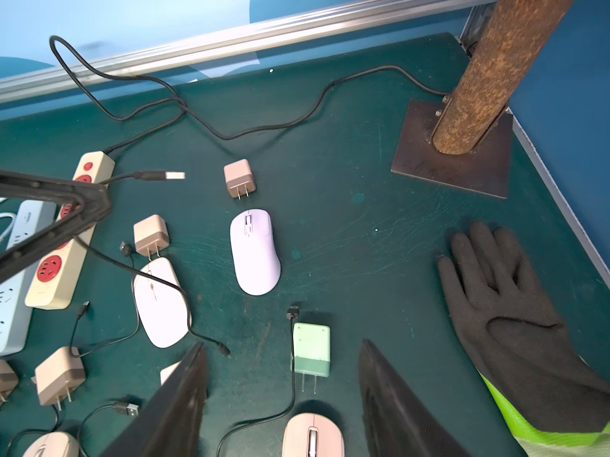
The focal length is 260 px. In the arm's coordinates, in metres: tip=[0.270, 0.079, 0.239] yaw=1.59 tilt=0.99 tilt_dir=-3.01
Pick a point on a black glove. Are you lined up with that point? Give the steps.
Black glove: at (511, 330)
Going straight down, the gripper lands at: (310, 370)
Gap right in the picture ≈ 0.210 m
Gap up in the picture ≈ 0.035 m
Picture right, in the arm's axes = (cos(yaw), sin(yaw)) = (cos(1.59), sin(1.59)) = (-0.019, 1.000)
Picture up, in the arm's axes = (-sin(yaw), cos(yaw)) = (-1.000, -0.019)
Move = gap right · picture right + gap up · picture up = 0.210 · (-0.019, 1.000) + 0.035 · (-1.000, -0.019) = (-0.039, 0.209) m
Target = tip + move = (0.270, 0.079) + (-0.039, 0.209) = (0.231, 0.288) m
Length of the move = √((-0.039)² + 0.209²) = 0.213 m
Lined up (within 0.02 m)? 0.213 ≥ 0.02, so no
